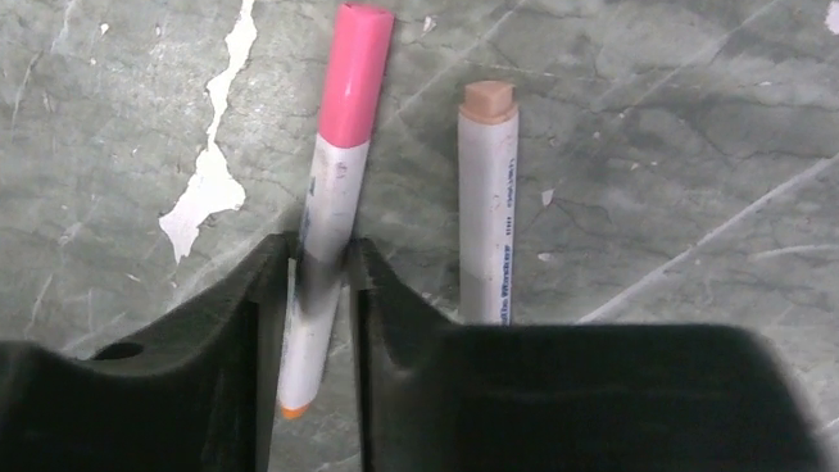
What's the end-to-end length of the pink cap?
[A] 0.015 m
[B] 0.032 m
[B]
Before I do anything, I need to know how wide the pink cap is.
0.012 m
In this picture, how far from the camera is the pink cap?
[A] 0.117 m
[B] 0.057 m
[A]
